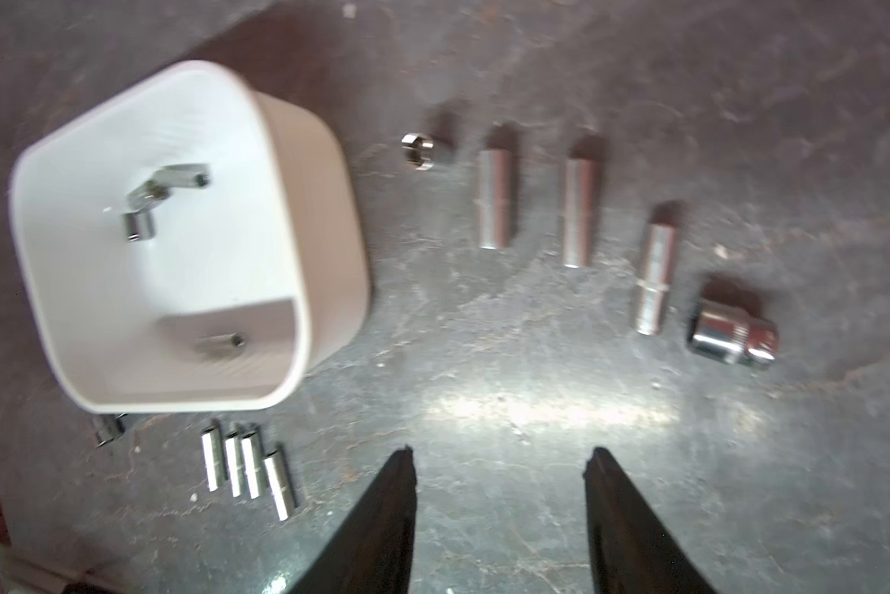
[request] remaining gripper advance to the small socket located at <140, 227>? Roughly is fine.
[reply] ~0.21 m.
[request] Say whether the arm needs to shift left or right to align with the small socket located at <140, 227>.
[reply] Left.
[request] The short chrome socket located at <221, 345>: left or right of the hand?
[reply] Left.
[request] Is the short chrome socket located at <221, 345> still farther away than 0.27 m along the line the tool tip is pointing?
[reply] Nope.
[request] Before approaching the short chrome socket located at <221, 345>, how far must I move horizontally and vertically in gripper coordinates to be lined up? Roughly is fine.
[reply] 0.21 m to the left, 0.09 m down.
